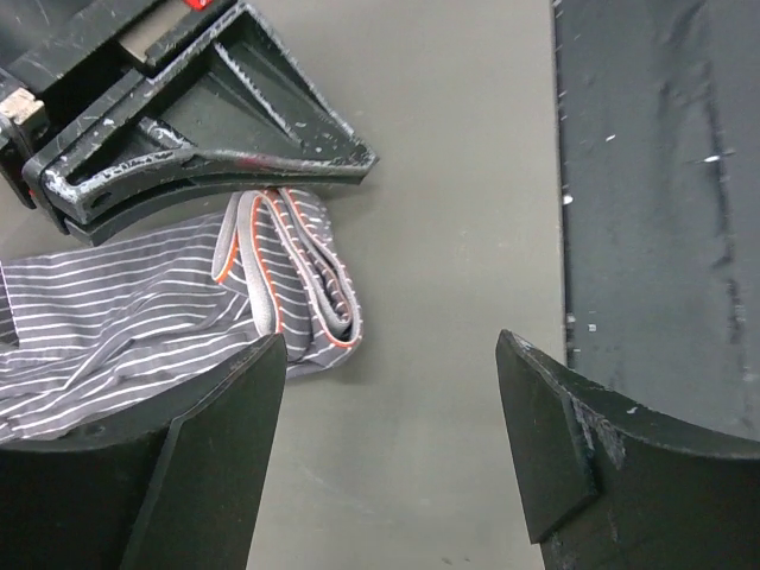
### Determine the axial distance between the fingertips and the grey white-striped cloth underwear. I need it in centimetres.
6.3 centimetres

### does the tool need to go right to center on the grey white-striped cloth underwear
no

